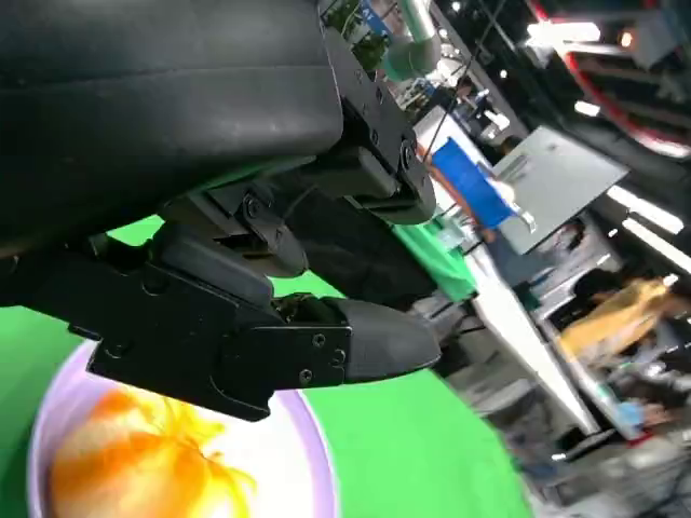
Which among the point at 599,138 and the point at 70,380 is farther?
the point at 599,138

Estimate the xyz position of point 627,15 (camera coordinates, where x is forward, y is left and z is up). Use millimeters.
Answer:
(3912, -2572, 2294)

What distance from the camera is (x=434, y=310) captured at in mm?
1029

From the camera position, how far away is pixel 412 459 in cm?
45.6

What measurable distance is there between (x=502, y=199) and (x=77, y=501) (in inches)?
39.57

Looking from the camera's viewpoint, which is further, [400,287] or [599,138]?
[599,138]

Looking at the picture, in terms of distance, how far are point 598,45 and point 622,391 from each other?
12.728 ft

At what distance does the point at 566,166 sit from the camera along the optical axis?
1.388m

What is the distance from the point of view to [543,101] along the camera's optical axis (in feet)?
17.816

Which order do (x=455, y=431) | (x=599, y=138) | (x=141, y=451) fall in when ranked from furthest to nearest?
(x=599, y=138)
(x=455, y=431)
(x=141, y=451)

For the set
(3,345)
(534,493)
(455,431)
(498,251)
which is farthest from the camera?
(534,493)

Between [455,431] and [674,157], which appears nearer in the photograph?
[455,431]

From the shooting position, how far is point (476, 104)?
5.432 meters

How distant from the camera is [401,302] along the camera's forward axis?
101.6 cm

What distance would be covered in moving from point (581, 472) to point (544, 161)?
6.736ft

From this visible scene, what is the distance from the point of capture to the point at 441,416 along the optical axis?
588mm

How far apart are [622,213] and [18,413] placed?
5526 mm

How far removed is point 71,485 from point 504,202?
3.299 ft

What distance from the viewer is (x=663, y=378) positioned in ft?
6.782

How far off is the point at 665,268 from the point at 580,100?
232.8 cm

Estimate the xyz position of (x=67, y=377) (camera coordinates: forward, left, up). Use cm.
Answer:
(20.7, 14.0, -5.8)

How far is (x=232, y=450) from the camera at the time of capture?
0.281m

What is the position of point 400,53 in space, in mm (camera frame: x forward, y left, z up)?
(1470, -169, 724)
